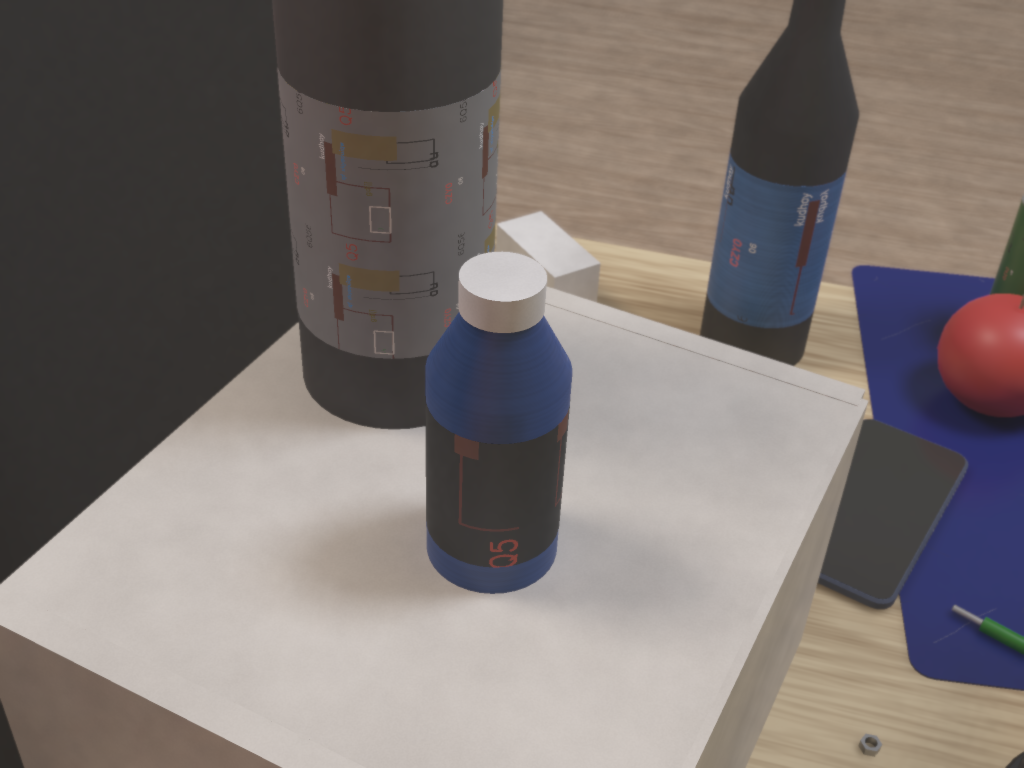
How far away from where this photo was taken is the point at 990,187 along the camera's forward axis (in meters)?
2.753

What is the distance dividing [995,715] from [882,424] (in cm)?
22.4

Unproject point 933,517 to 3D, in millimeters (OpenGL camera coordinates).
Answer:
(256, -81, -766)

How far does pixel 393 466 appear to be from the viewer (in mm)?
544

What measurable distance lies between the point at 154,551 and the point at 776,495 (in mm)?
258

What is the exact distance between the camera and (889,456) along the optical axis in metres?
0.808

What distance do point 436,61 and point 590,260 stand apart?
1.460 ft

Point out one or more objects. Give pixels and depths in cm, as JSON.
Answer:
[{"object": "phone", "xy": [887, 512], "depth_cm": 76.8}, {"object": "bottle", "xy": [496, 430], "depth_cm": 43.7}]

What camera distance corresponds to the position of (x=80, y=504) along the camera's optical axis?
0.793 m

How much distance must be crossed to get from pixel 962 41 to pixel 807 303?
2.827 meters

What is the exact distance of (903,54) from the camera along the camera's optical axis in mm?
3281

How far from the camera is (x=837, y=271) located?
8.104 ft

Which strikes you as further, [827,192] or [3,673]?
[827,192]

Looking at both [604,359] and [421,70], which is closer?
[421,70]

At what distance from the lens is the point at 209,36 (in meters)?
0.837

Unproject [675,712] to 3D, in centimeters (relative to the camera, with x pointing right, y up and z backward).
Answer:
(5.8, -11.7, -45.0)

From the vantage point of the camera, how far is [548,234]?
0.919 meters
